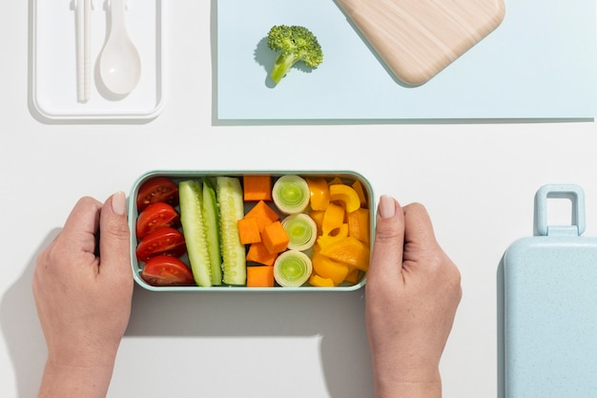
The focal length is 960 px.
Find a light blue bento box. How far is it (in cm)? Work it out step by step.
Pixel: (240, 174)
Edge pixels: (130, 227), (374, 219)
Apparent size = sqrt((374 - 130)^2 + (227 - 219)^2) = 244 px
Real size ≈ 18.9 cm
Depth = focal length * real size / apparent size = 960 * 18.9 / 244 = 74.4 cm
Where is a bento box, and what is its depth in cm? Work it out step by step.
Pixel: (250, 231)
Edge pixels: (132, 231), (372, 231)
Apparent size = 372 - 132 = 240 px
Real size ≈ 18.6 cm
Depth = focal length * real size / apparent size = 960 * 18.6 / 240 = 74.4 cm
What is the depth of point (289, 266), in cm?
73.8
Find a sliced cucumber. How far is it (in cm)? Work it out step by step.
Pixel: (231, 229)
Edge pixels: (227, 177), (235, 283)
Apparent size = sqrt((235 - 227)^2 + (283 - 177)^2) = 106 px
Real size ≈ 8.3 cm
Depth = focal length * real size / apparent size = 960 * 8.3 / 106 = 75.2 cm
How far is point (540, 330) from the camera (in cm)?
76.8
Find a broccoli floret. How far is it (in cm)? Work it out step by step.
Pixel: (293, 49)
Edge pixels: (271, 49), (318, 42)
Apparent size = sqrt((318 - 271)^2 + (49 - 42)^2) = 48 px
Real size ≈ 3.7 cm
Depth = focal length * real size / apparent size = 960 * 3.7 / 48 = 74.0 cm
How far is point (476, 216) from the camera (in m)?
0.778
